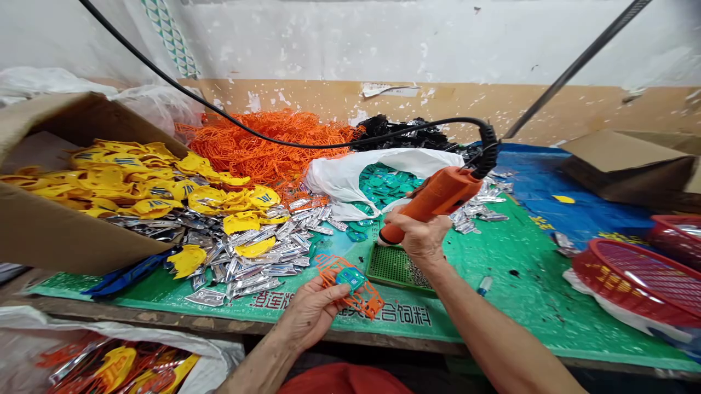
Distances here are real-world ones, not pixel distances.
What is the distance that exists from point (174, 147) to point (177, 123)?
132mm

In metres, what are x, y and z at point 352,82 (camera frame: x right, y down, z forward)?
(0.038, -0.588, 0.657)

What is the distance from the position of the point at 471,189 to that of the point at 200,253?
45.2cm

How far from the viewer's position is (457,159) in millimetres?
456

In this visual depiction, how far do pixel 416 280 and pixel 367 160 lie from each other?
36.1 centimetres

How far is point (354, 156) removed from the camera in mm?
491

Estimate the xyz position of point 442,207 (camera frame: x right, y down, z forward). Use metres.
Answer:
(0.111, 0.012, 0.192)

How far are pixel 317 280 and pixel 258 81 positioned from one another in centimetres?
91.2

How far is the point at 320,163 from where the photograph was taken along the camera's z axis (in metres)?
0.526

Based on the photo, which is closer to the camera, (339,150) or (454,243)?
(454,243)

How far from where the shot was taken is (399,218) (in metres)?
0.231

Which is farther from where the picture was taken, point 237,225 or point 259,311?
point 237,225

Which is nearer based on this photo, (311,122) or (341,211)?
(341,211)

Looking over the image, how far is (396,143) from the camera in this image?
25.07 inches

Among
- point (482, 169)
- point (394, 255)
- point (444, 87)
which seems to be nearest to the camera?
point (482, 169)

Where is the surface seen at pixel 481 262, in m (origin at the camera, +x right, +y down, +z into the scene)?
(0.279, 0.169, 0.349)

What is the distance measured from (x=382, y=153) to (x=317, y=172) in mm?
189

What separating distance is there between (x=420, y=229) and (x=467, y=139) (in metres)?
0.869

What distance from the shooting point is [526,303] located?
0.948 ft

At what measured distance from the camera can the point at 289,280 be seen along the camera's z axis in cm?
31.2

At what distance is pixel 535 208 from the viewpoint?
49.4cm

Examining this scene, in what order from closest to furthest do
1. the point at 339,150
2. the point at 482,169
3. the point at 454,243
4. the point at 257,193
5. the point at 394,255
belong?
the point at 482,169 < the point at 394,255 < the point at 454,243 < the point at 257,193 < the point at 339,150

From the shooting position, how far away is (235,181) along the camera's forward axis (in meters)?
0.449
